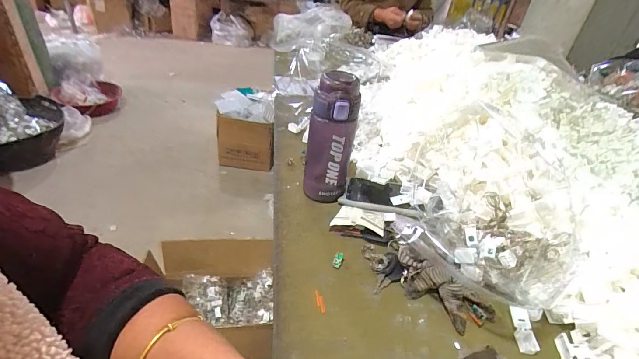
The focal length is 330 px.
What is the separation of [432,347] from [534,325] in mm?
151

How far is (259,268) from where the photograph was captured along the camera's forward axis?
1.049 metres

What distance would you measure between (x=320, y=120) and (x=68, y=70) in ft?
7.405

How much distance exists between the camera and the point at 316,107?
1.587 ft

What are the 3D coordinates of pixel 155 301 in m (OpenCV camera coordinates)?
(-0.135, 0.100, 0.277)

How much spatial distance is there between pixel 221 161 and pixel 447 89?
136.9 centimetres

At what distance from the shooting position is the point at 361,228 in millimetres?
501

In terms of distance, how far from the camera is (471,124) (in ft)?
1.854

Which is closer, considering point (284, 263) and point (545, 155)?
point (284, 263)

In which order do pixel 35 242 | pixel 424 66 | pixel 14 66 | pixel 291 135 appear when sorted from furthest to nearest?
pixel 14 66 → pixel 424 66 → pixel 291 135 → pixel 35 242

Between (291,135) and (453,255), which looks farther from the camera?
(291,135)

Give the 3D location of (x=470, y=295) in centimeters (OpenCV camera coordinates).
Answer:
(19.4, 14.9, 42.5)

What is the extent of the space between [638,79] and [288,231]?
100.9 cm

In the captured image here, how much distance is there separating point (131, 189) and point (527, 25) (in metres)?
2.497

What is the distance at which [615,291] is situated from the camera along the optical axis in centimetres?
40.9

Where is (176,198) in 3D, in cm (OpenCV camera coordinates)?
(-73.1, 9.8, 171.4)

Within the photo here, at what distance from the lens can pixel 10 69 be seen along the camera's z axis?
175.6 cm

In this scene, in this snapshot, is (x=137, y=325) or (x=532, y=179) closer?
(x=137, y=325)

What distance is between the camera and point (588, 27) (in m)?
1.777

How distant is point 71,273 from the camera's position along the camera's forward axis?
0.901 ft

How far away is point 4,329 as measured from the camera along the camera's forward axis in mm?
182

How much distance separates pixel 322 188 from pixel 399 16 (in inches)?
53.45

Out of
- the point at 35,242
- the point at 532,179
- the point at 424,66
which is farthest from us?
the point at 424,66
